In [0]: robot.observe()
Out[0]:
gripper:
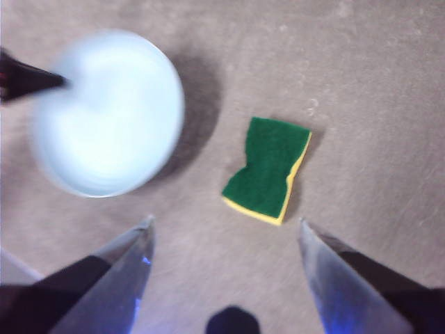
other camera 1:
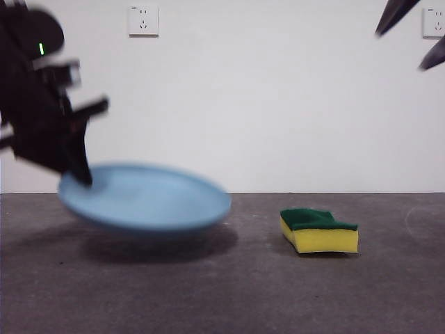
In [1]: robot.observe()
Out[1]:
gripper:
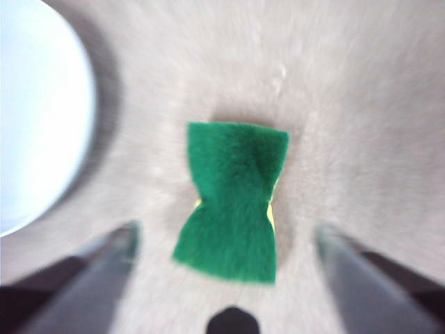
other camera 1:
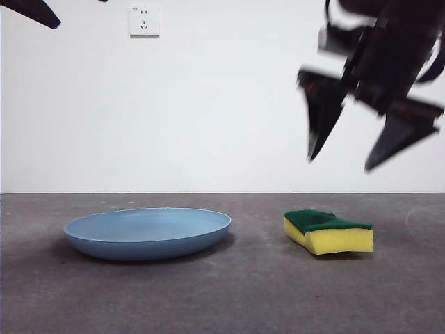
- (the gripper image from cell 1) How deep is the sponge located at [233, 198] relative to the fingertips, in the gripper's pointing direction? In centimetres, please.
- 6.4 centimeters
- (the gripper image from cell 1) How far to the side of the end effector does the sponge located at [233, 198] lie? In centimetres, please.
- right 0.4 centimeters
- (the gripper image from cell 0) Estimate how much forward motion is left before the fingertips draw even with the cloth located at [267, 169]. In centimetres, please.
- 18.2 centimeters
